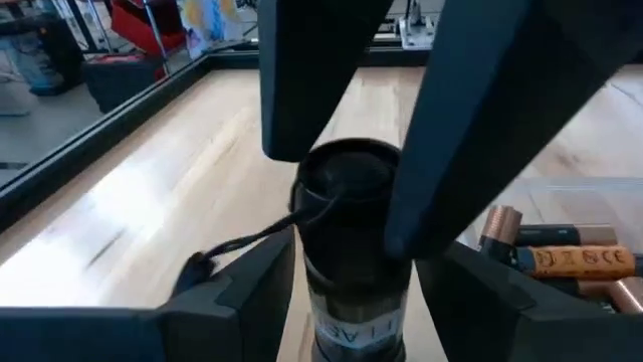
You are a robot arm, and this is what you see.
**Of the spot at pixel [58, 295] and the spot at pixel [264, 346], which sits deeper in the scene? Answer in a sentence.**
The spot at pixel [58, 295] is deeper.

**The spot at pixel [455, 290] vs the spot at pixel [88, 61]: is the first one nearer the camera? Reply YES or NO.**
YES.

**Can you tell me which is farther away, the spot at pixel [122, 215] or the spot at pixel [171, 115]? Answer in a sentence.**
The spot at pixel [171, 115] sits farther back.

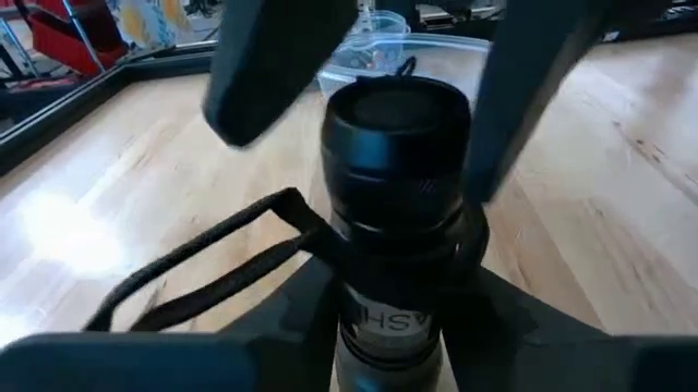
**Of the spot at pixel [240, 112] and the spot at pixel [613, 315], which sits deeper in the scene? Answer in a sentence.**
The spot at pixel [613, 315] is deeper.

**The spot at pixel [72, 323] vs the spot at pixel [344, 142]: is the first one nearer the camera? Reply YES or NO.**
NO.

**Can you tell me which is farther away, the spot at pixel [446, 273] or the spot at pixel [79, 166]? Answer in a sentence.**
The spot at pixel [79, 166] sits farther back.

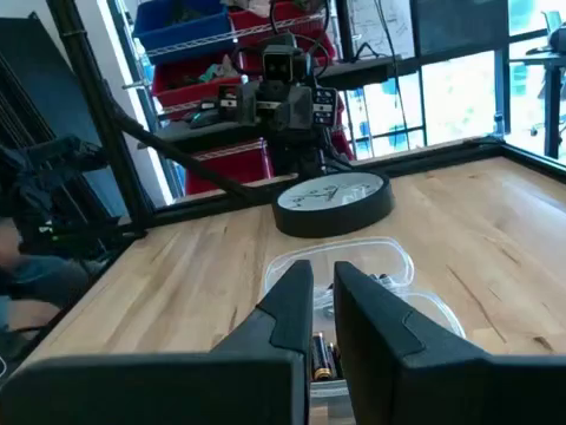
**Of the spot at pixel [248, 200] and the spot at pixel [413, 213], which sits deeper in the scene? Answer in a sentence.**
The spot at pixel [248, 200] is deeper.

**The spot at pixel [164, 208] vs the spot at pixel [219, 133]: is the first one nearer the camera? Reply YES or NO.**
YES.

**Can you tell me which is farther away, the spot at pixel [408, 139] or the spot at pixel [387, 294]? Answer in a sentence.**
The spot at pixel [408, 139] sits farther back.

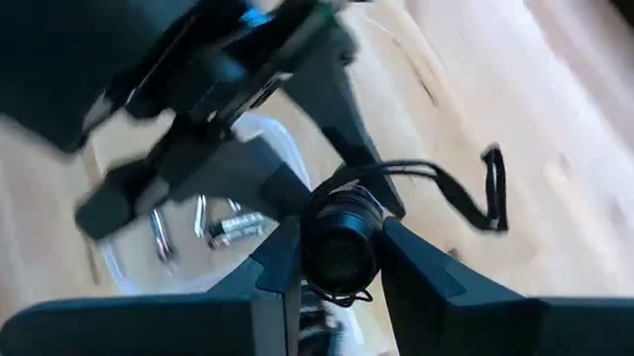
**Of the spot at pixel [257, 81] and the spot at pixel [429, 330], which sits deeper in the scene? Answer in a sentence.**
The spot at pixel [257, 81] is deeper.

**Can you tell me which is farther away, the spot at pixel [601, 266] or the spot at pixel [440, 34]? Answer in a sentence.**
The spot at pixel [440, 34] sits farther back.

